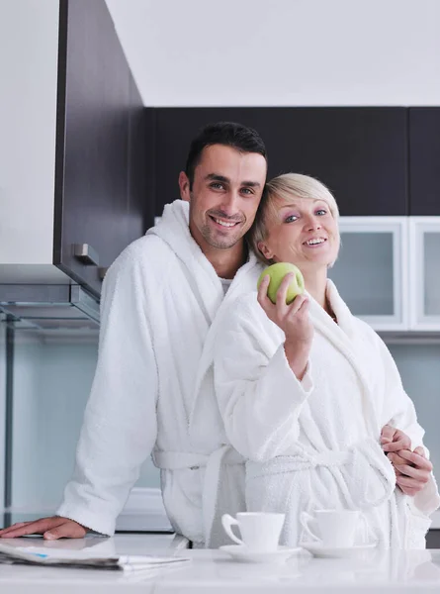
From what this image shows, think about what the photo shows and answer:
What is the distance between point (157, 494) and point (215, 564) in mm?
2032

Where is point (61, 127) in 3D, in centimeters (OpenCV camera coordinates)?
(-34, -37, 199)

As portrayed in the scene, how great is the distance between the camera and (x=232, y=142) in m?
2.09

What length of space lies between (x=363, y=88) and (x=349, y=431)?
200 cm

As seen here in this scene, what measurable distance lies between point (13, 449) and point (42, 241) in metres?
1.24

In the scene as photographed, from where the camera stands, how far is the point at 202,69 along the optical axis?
3508 millimetres

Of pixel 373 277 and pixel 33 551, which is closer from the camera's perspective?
pixel 33 551

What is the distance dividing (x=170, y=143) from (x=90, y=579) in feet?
6.87

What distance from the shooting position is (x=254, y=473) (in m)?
1.82

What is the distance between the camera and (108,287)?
205cm

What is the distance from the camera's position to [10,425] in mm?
2973

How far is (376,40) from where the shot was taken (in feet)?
11.6

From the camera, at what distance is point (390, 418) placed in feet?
6.67

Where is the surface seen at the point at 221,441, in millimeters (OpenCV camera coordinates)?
(4, 297, 1907)

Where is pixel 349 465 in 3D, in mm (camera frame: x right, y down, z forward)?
(250, 326, 1782)

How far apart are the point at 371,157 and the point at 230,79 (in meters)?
0.76

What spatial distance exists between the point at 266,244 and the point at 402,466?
0.58m

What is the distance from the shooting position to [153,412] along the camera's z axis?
195cm

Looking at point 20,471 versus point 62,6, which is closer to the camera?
point 62,6

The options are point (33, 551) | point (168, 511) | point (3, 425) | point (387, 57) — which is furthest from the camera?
point (387, 57)

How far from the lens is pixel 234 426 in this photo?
5.69 ft

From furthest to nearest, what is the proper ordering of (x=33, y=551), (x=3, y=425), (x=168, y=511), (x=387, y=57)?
(x=387, y=57) > (x=3, y=425) > (x=168, y=511) > (x=33, y=551)

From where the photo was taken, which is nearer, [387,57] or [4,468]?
[4,468]
